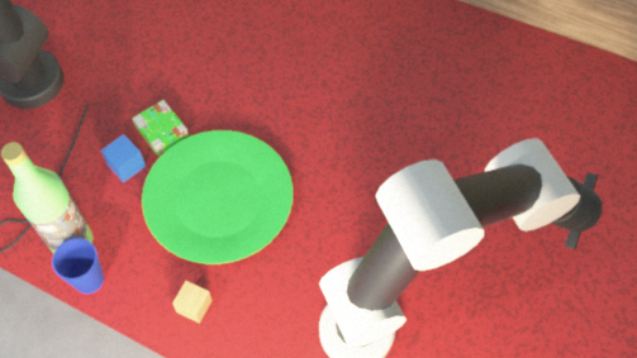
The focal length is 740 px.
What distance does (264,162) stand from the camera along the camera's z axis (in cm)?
133.8

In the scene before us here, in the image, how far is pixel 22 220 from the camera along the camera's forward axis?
128.2cm

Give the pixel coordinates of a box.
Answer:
(160, 127)

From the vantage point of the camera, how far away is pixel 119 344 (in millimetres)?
1849

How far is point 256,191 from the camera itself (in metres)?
1.318

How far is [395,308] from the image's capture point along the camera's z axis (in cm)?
103.5

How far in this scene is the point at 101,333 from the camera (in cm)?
186.3

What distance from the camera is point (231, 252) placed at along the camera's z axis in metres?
1.247

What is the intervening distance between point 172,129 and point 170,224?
188mm

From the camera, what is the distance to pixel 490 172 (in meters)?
0.983

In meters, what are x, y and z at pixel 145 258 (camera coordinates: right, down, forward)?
(-0.300, 0.138, 1.254)

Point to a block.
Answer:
(193,301)

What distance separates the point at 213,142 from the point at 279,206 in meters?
0.183

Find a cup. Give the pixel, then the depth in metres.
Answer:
(77, 263), 1.221 metres

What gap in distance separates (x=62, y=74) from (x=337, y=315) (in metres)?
0.769

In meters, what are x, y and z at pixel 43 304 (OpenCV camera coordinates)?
(-0.728, 0.333, 1.898)

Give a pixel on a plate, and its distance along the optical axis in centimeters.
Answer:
(217, 196), 131.1 centimeters

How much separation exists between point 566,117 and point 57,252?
93.8 cm
